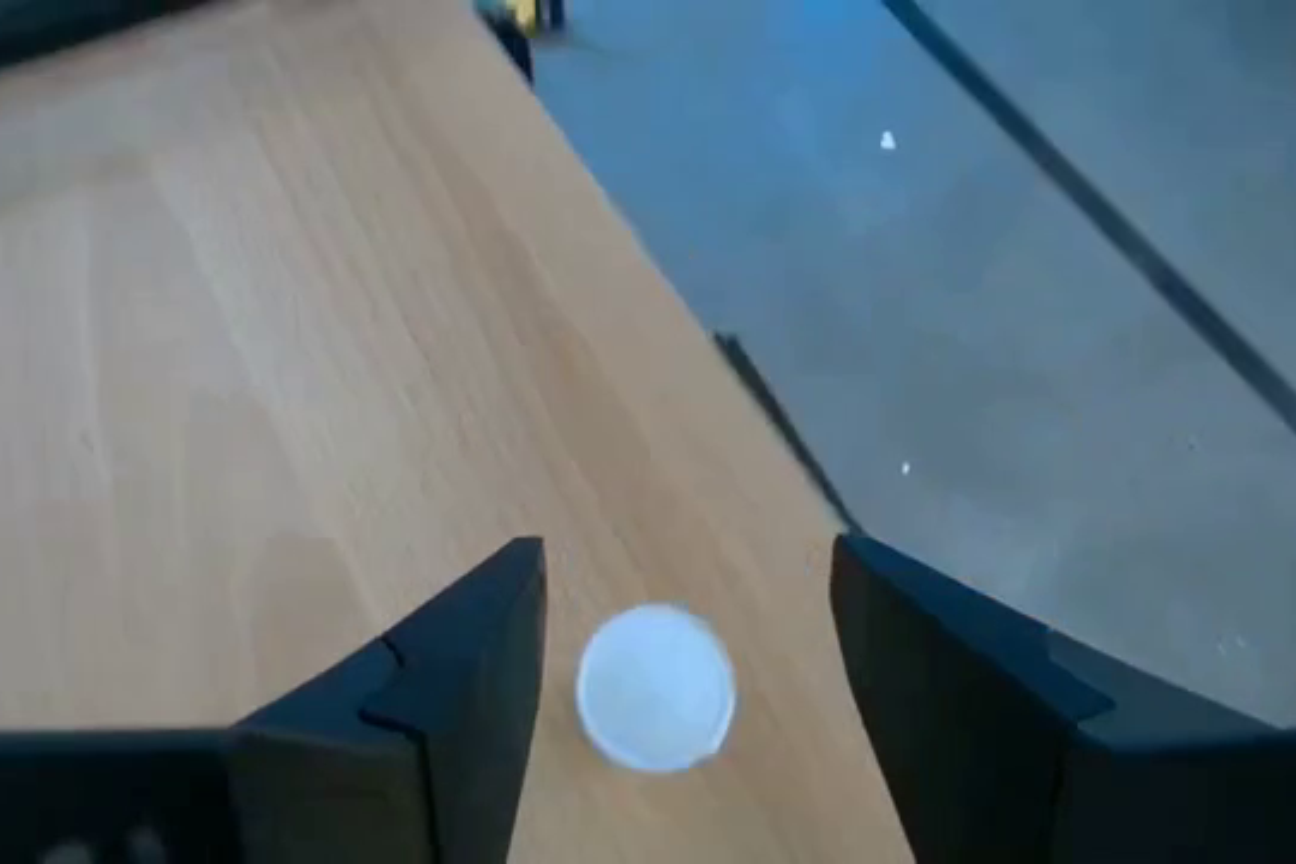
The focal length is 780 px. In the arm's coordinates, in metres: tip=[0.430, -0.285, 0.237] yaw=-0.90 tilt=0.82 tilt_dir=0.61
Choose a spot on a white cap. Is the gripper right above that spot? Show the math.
White cap: at (656, 687)
Where the gripper would land: (678, 608)
Error right in the picture: about -0.004 m
Error up in the picture: about -0.013 m
Picture right, in the arm's axes = (cos(yaw), sin(yaw)) = (cos(-0.90), sin(-0.90)) = (0.622, -0.783)
Picture up, in the arm's axes = (-sin(yaw), cos(yaw)) = (0.783, 0.622)
Move = error right * picture right + error up * picture up = -0.004 * (0.622, -0.783) + (-0.013) * (0.783, 0.622) = (-0.013, -0.005) m
New position = tip + move = (0.430, -0.285) + (-0.013, -0.005) = (0.417, -0.290) m
Length of the move = sqrt((-0.013)^2 + (-0.005)^2) = 0.014 m
Lined up (within 0.02 m)? 0.014 < 0.02, so yes
